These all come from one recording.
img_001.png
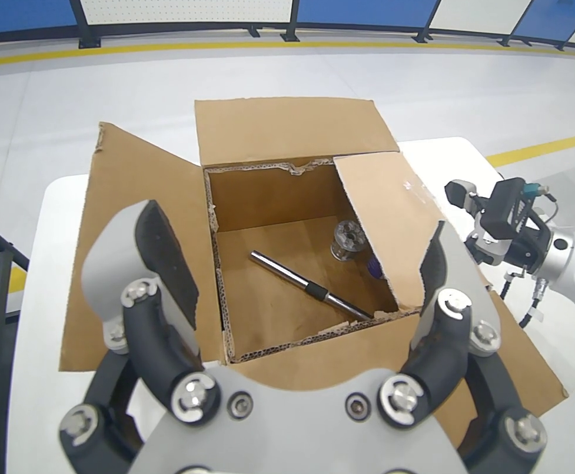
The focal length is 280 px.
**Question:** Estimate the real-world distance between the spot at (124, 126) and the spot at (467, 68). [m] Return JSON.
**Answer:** {"answer_m": 2.89}

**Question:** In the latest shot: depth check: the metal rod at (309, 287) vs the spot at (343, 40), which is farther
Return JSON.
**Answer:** {"answer": "spot at (343, 40)"}

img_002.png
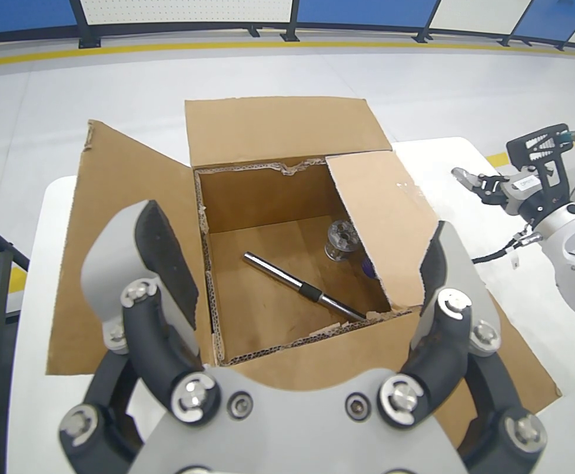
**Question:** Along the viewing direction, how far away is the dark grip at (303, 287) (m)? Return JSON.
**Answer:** {"answer_m": 0.44}

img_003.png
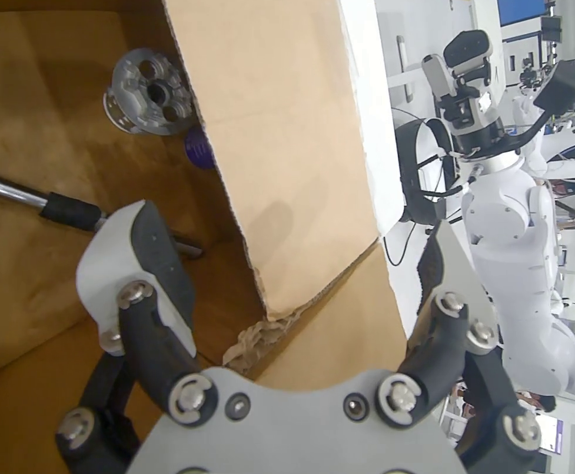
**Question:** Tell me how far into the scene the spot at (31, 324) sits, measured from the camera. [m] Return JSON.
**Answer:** {"answer_m": 0.20}

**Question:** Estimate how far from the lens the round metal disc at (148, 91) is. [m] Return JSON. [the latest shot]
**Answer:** {"answer_m": 0.18}

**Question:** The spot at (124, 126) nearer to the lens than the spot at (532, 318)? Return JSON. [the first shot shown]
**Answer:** {"answer": false}

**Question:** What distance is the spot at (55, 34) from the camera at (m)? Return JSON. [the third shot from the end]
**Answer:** {"answer_m": 1.64}

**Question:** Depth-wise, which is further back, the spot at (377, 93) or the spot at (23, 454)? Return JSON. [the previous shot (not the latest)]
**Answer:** {"answer": "spot at (377, 93)"}

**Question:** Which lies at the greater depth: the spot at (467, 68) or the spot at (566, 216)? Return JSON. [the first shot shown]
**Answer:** {"answer": "spot at (467, 68)"}

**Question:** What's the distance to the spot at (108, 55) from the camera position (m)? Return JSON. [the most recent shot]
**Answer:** {"answer_m": 0.20}

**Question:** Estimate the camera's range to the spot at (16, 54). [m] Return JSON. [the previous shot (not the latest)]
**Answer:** {"answer_m": 1.61}

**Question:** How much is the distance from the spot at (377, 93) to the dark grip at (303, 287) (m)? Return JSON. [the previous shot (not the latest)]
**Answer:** {"answer_m": 1.94}

